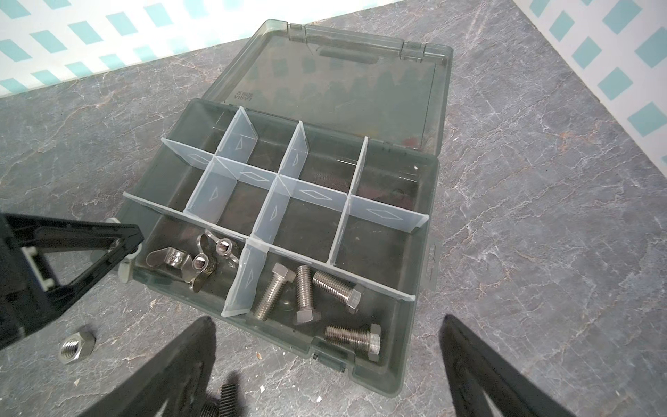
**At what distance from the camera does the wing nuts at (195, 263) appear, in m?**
0.243 m

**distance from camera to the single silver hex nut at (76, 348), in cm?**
23.4 cm

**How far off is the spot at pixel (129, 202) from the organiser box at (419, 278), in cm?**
29.3 cm

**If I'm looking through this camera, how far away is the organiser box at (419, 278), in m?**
0.194 m

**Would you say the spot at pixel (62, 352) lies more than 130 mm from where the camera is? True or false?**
true

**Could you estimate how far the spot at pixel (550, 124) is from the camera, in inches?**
11.5 in

